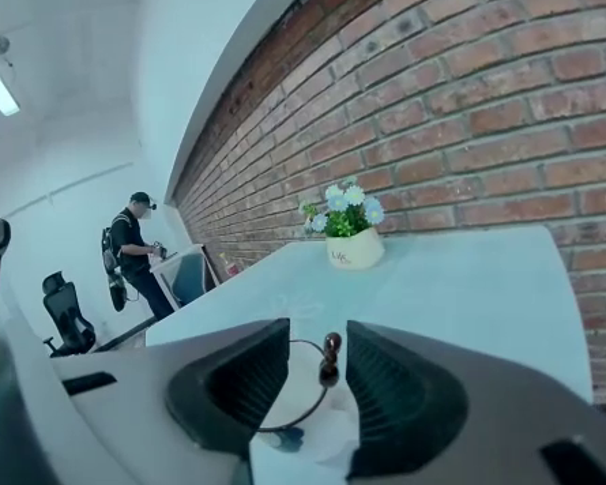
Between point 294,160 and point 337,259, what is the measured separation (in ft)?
1.232

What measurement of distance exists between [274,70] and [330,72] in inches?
8.79

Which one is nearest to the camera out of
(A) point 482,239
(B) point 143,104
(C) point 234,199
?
(A) point 482,239

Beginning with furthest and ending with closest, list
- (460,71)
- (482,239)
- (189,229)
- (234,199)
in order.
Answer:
(189,229), (234,199), (482,239), (460,71)

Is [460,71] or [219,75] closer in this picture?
[460,71]

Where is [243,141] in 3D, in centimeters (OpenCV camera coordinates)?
(-25.7, -42.2, 79.1)

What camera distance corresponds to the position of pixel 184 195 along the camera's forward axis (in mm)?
1933

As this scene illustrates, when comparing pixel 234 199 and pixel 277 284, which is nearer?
pixel 277 284

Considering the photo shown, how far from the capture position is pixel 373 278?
0.386m

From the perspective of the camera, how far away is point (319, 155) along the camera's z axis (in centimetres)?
55.5

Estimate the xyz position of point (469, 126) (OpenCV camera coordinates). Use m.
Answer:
(0.302, -0.208, 0.272)

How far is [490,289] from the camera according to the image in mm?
227

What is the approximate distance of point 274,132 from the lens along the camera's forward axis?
2.099ft

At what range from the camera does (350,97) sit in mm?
407

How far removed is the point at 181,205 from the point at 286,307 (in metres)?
2.356

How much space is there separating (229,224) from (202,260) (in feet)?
1.096

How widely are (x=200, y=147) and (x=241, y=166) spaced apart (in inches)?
19.90

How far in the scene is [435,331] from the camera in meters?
0.227

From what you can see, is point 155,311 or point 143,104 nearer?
point 143,104

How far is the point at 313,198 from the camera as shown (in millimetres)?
647

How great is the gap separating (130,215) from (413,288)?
2461 mm

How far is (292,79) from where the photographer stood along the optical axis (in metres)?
0.490

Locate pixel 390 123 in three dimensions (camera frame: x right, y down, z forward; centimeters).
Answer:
(18.7, -25.5, 37.7)
